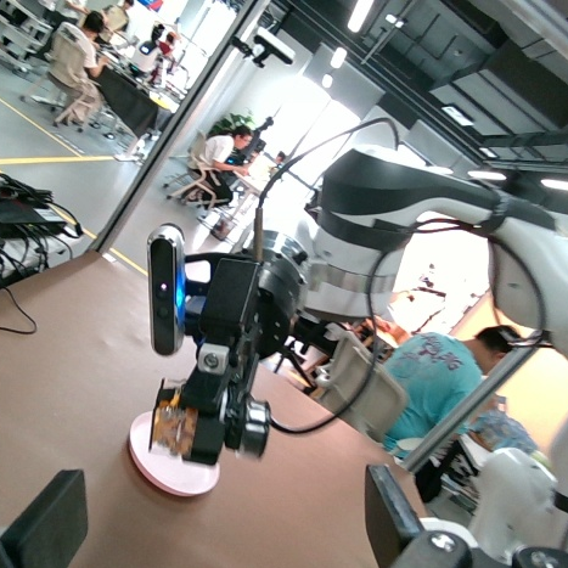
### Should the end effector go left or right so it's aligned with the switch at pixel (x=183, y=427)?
left

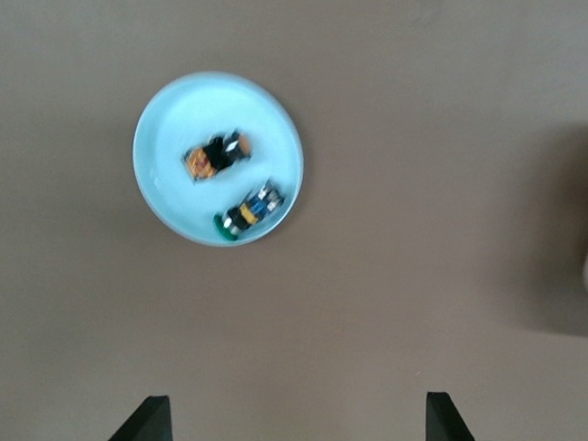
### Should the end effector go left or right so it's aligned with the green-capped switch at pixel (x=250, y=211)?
left

